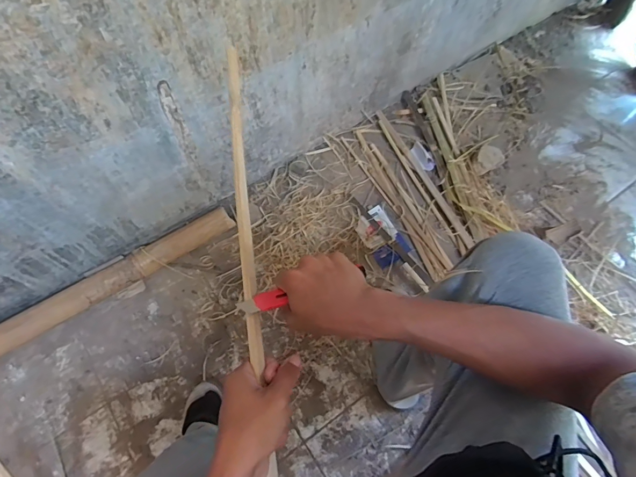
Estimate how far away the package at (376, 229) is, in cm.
93.9
